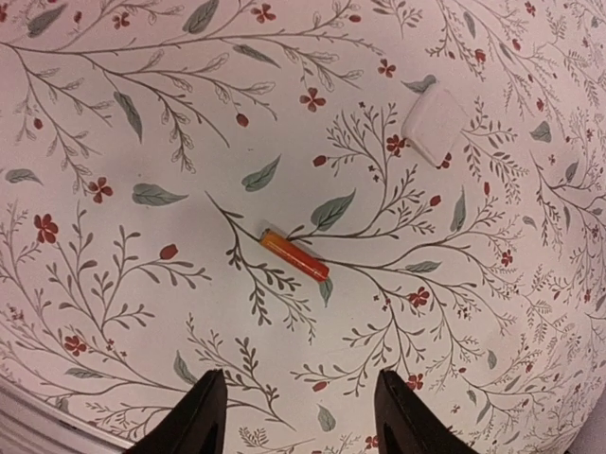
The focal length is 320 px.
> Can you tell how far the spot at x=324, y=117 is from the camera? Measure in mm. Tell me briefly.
The distance from the camera to the spot at x=324, y=117 is 180mm.
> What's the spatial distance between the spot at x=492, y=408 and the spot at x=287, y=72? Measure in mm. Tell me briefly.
The actual distance between the spot at x=492, y=408 and the spot at x=287, y=72 is close to 348mm.
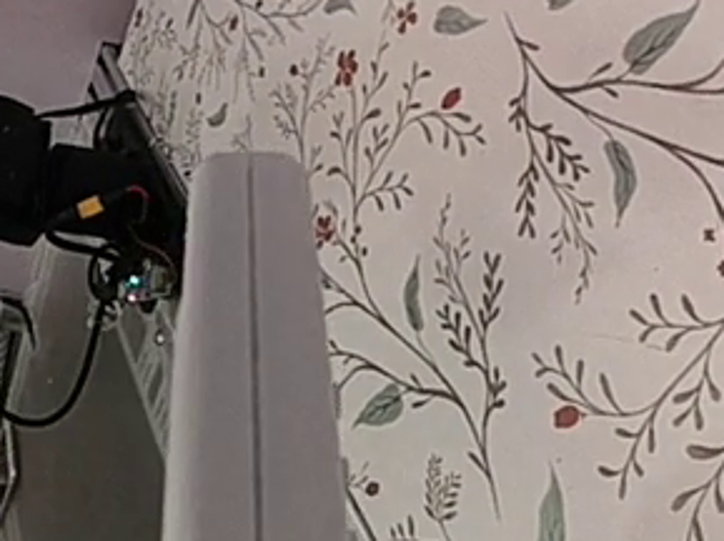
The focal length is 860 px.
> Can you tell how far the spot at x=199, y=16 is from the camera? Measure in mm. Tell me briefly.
The distance from the camera to the spot at x=199, y=16 is 558mm.
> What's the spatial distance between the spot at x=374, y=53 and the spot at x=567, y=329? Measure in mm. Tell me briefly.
The actual distance between the spot at x=374, y=53 and the spot at x=567, y=329 is close to 169mm.
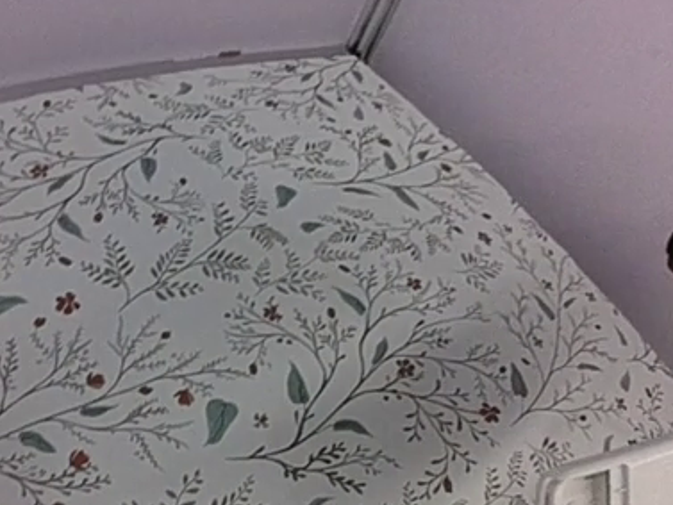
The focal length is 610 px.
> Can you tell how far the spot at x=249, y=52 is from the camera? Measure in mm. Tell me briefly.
The distance from the camera to the spot at x=249, y=52 is 706mm.
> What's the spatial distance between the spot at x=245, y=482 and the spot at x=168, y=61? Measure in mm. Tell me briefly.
The actual distance between the spot at x=245, y=482 and the spot at x=168, y=61 is close to 473mm.
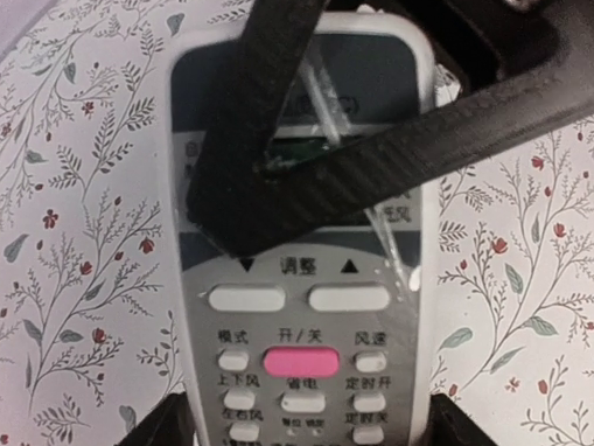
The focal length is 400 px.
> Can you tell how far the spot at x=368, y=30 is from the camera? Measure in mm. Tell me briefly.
The distance from the camera to the spot at x=368, y=30 is 60mm.
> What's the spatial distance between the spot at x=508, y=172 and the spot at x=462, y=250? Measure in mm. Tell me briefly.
The actual distance between the spot at x=508, y=172 and the spot at x=462, y=250 is close to 76mm.
